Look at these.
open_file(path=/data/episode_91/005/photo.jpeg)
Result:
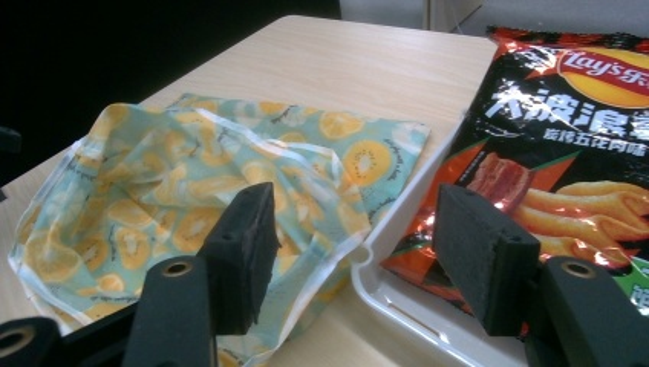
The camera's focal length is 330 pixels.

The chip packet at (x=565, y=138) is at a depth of 179 mm.
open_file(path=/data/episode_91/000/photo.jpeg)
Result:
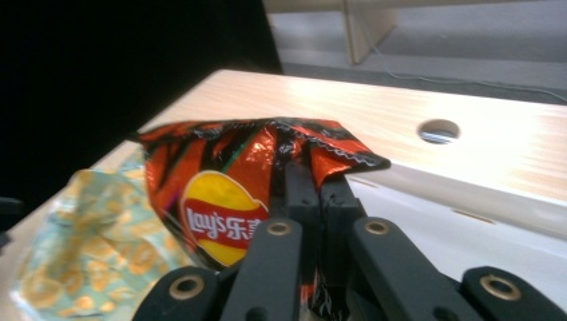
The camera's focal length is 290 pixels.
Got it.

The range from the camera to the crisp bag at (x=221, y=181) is 125 mm.
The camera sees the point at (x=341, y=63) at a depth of 1773 mm.
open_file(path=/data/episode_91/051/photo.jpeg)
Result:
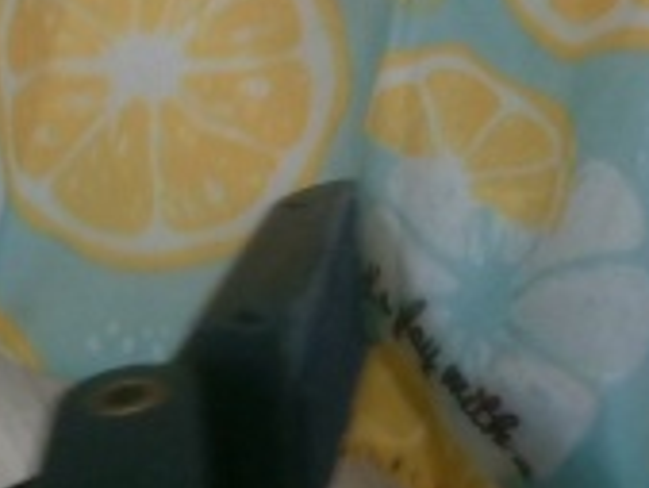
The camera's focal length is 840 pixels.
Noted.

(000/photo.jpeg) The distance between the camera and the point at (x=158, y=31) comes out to 1170 mm.
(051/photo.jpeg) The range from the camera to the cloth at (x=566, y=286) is 85 mm.
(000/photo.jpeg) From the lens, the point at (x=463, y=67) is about 1402 mm away.
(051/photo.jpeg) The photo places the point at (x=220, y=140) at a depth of 105 mm.
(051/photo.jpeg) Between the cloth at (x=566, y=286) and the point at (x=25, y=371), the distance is 65 mm.
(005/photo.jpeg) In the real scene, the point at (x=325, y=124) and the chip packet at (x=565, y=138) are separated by 210 mm, point to point.
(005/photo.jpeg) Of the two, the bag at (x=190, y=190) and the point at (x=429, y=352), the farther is the bag at (x=190, y=190).
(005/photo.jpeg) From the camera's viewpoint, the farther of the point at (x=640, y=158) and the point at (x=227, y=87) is the point at (x=227, y=87).
